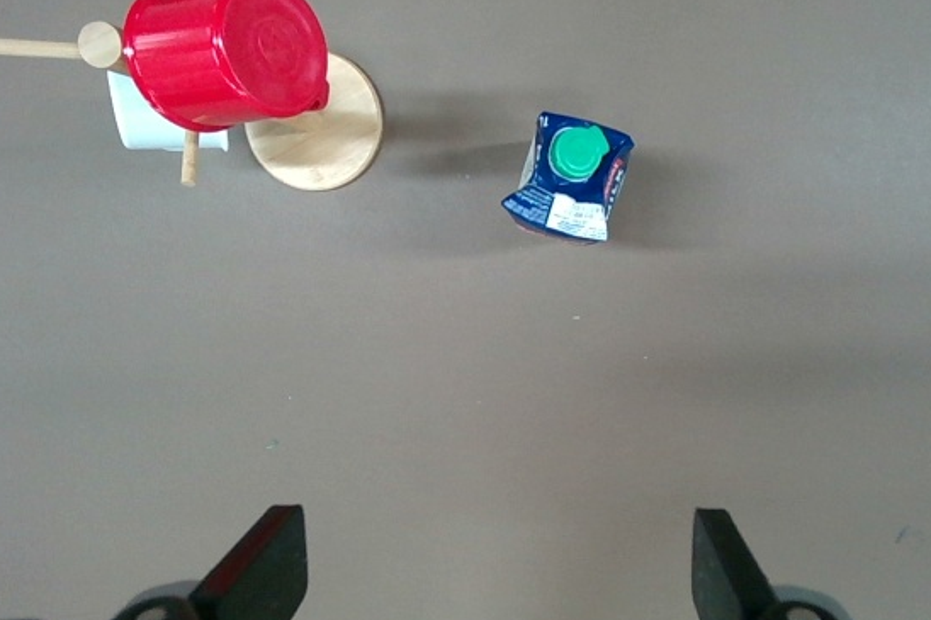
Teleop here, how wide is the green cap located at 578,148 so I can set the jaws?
3.4 centimeters
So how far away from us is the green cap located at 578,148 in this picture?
40.5 centimeters
